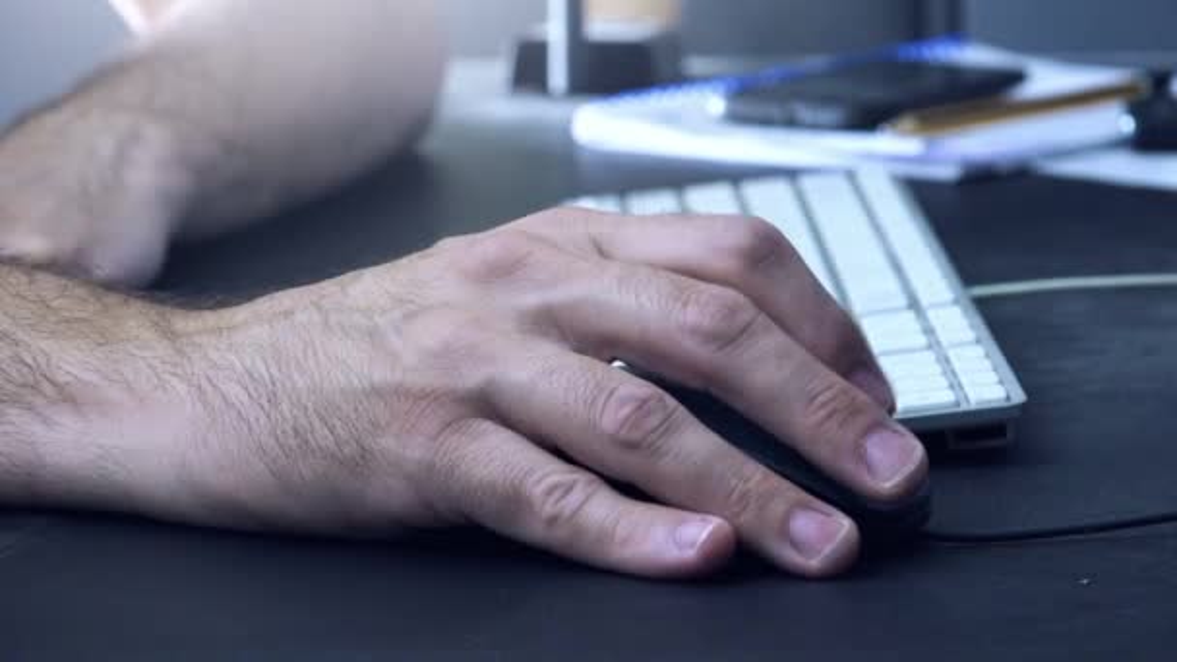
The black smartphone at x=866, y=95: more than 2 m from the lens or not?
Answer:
Nope.
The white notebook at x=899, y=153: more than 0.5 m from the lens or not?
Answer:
Yep.
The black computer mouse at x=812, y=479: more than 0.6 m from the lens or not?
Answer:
Yep.
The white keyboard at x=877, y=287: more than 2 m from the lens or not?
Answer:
Nope.
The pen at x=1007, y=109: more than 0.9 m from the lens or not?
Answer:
Yep.
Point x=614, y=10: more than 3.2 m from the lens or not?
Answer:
Nope.
